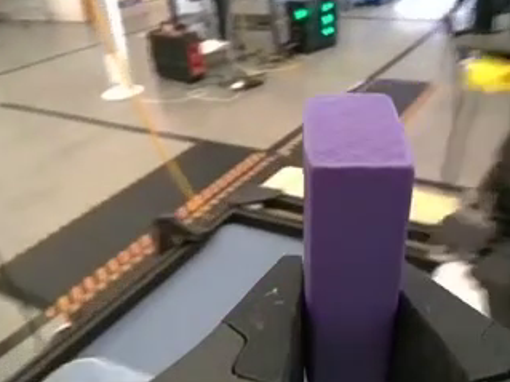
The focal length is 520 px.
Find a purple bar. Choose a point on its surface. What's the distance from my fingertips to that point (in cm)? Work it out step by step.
Where the fingertips would meet: pixel (341, 289), depth ≈ 11.0 cm
Purple bar: pixel (358, 160), depth ≈ 7.5 cm
Forward = object depth - fingertip depth = 7.5 - 11.0 = -3.5 cm
Right of the fingertips ≈ -0.1 cm
Down from the fingertips ≈ -2.5 cm
Straight-line distance = √(forward² + right² + down²) = √((-3.5)² + (-0.1)² + (-2.5)²) = 4.3 cm
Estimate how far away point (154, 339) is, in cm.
54.0
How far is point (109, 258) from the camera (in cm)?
223.8
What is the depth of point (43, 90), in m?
4.536
